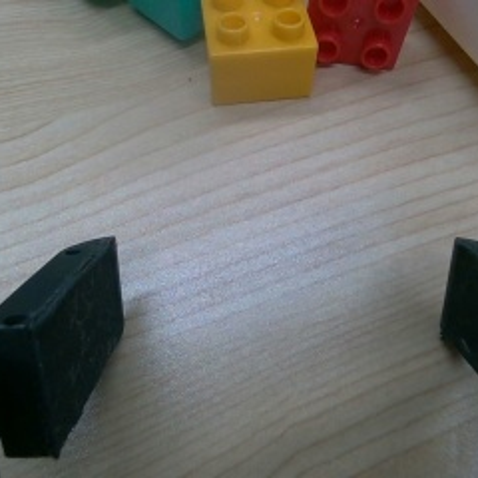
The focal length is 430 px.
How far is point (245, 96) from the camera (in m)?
0.135
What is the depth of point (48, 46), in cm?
15.1
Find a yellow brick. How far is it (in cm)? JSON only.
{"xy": [259, 32], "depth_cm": 12.5}
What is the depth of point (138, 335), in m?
0.101
